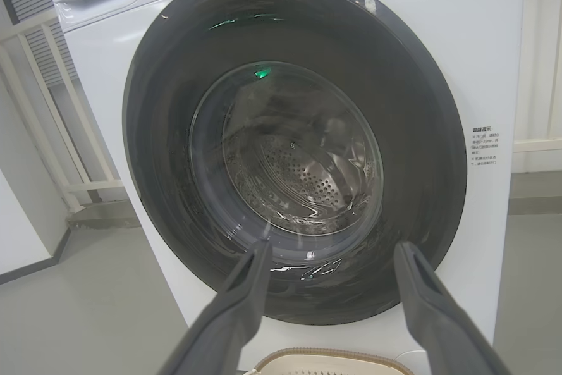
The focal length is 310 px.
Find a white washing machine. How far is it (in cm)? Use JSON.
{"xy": [300, 93], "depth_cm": 41.5}
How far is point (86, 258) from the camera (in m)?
1.489
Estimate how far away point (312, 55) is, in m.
0.354
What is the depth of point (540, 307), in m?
0.764
